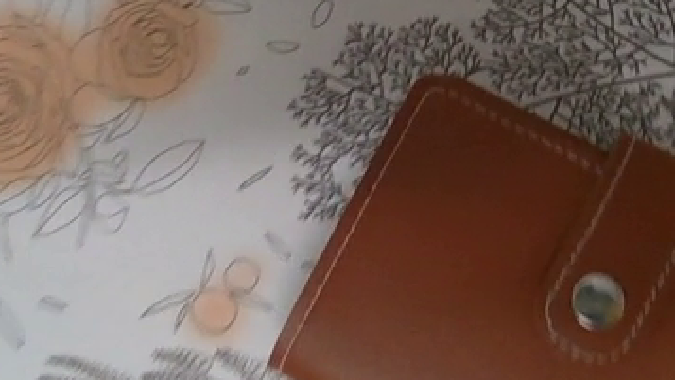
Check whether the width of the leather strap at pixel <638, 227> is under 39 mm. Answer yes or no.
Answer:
yes
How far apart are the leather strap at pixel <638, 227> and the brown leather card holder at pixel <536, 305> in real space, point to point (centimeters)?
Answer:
approximately 2.4 cm
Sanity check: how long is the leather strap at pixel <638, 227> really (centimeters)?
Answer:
approximately 4.4 cm
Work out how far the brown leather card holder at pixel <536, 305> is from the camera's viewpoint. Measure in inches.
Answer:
approximately 5.7 in
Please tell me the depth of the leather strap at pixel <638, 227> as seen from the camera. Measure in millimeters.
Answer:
approximately 140 mm
